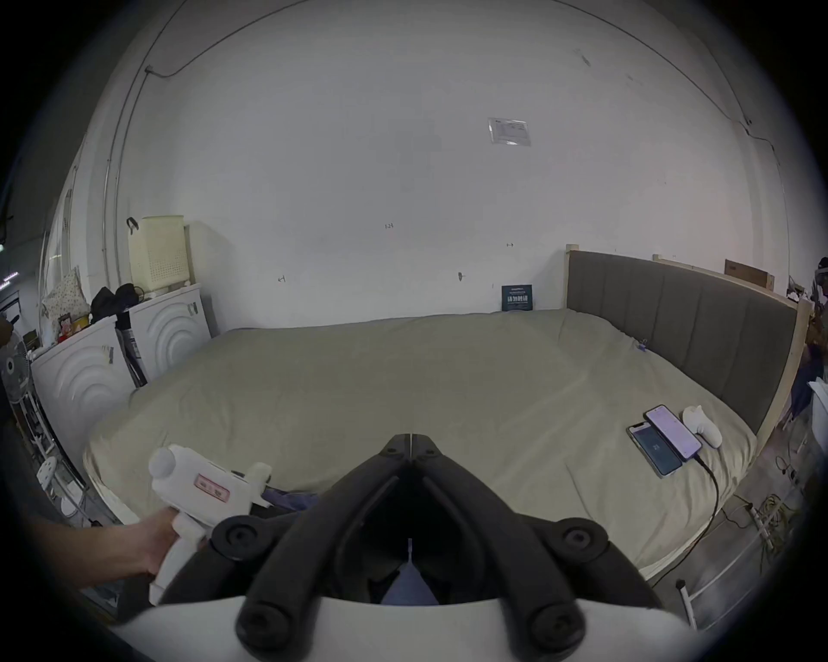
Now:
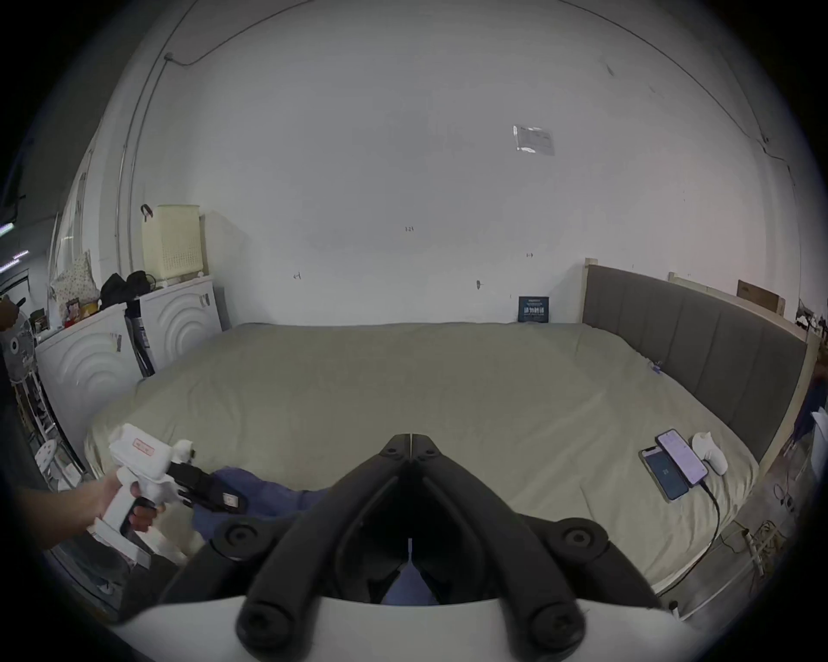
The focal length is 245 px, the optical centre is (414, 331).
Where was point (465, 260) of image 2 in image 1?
[445, 253]
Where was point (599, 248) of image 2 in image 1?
[580, 234]
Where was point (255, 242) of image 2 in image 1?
[239, 248]
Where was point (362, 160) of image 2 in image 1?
[340, 161]
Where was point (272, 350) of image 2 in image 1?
[261, 353]
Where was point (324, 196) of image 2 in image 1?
[304, 199]
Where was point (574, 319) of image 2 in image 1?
[558, 304]
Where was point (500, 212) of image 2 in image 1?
[478, 204]
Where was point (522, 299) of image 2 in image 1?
[504, 288]
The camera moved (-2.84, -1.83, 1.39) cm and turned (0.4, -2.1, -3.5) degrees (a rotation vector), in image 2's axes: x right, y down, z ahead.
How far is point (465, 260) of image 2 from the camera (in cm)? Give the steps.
Same point in image 1: (445, 253)
Lens distortion: small
Corrected for the turn = (445, 253) rotated by (-0.4, 2.1, 3.5) degrees = (459, 257)
Disparity in x = 459 − 465 = -6 px, too small to triangulate
Depth ≈ 116.6 cm
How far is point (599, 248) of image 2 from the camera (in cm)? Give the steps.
Same point in image 1: (580, 234)
Lens distortion: too large to triangulate
Depth ≈ 106.2 cm
